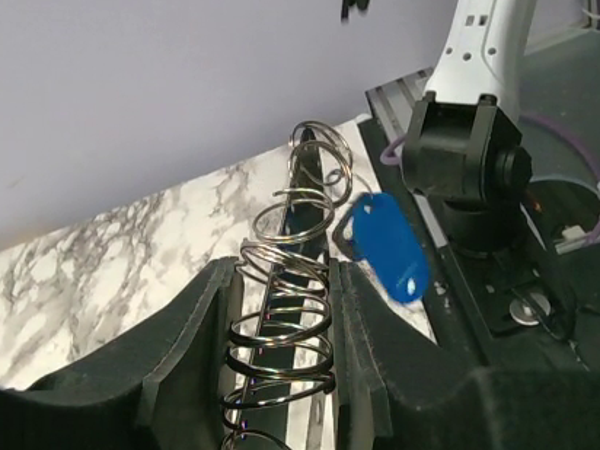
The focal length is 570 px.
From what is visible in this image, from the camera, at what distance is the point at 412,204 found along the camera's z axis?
0.582m

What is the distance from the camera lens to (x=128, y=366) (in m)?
0.081

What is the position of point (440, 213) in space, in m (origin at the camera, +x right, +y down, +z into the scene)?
(0.136, -0.011, 0.551)

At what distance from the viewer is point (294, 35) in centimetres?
67.9

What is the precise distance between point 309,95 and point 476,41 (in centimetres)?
34.2

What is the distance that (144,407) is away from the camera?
0.209 ft

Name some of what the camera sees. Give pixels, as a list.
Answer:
- rings [284,306]

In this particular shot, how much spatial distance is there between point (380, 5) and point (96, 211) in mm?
476

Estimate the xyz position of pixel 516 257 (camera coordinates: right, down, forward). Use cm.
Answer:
(18.3, 2.7, 48.0)

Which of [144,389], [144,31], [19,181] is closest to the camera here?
[144,389]

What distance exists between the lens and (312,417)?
45.2 centimetres

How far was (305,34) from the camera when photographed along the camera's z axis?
67.9 centimetres

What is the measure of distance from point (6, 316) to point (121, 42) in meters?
0.354

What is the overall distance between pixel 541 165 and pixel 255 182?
32.8 centimetres

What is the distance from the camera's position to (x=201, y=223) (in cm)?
68.3

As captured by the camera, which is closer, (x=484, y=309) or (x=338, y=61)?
(x=484, y=309)

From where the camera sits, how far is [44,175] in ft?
2.509

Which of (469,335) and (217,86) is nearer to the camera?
(469,335)
